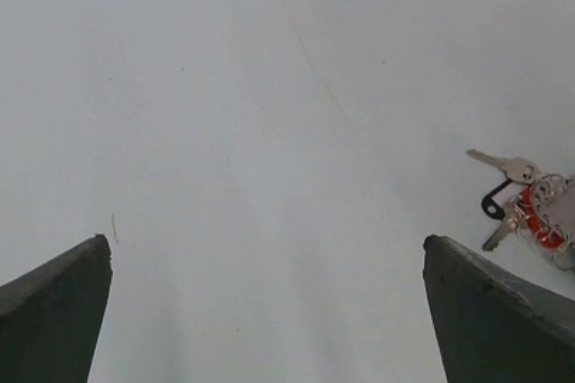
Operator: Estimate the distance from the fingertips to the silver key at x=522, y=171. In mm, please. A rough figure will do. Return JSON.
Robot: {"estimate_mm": 340}
